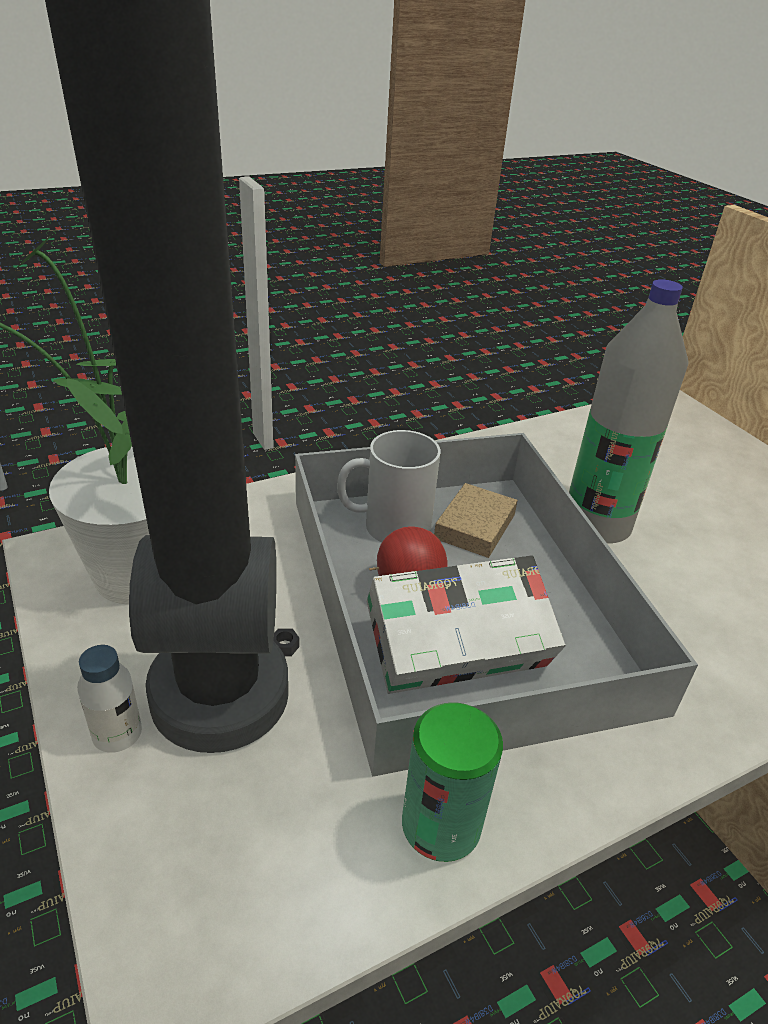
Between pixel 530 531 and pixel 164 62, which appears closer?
pixel 164 62

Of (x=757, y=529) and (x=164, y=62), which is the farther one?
(x=757, y=529)

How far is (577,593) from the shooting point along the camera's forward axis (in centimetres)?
85.3

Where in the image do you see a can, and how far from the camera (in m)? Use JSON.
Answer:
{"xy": [450, 780], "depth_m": 0.530}

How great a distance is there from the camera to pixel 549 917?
4.288ft

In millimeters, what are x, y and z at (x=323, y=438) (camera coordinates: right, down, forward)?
(-199, -241, 2479)

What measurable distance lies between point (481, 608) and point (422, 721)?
0.191 m

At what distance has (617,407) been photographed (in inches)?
32.56

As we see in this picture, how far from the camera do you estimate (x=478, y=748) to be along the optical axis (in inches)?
21.38

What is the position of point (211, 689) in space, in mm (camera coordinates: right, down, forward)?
(-149, 153, 650)

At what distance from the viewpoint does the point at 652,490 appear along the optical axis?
1.029m

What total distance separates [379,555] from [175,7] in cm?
54.6

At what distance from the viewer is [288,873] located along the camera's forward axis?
58.6cm

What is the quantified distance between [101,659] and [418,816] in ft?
0.929

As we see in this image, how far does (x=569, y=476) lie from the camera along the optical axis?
3.426 feet

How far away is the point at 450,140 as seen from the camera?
3.535 meters

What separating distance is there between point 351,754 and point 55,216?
4.232m

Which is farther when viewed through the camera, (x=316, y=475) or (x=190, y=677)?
(x=316, y=475)

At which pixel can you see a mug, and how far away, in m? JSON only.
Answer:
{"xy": [396, 485], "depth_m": 0.847}
